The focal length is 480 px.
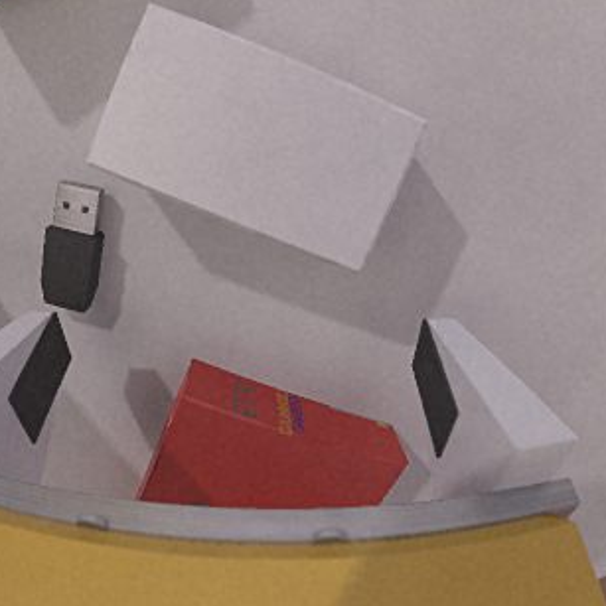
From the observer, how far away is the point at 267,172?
90 mm

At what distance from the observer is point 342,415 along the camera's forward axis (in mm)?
142

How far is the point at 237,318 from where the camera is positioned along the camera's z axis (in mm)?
132

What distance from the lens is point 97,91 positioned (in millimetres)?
107

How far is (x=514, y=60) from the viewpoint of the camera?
0.374 feet

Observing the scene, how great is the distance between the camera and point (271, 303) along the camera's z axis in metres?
0.132

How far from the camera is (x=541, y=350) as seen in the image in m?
0.148

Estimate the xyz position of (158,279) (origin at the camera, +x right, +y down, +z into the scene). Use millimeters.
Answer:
(-39, -6, 126)

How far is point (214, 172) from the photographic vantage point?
0.293 feet

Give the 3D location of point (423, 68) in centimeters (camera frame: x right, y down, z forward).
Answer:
(3.2, -6.0, 11.3)
